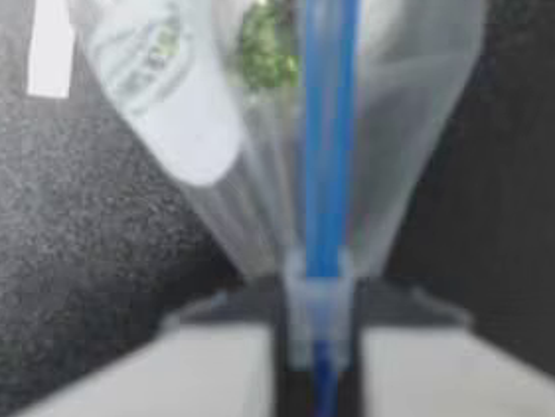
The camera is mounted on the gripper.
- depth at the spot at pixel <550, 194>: 12 inches
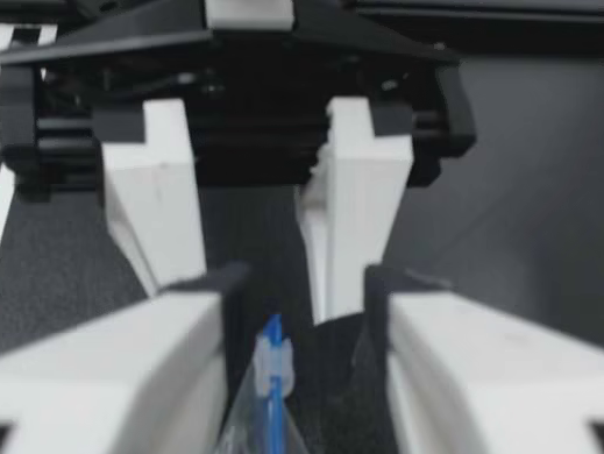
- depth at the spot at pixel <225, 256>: 15 inches
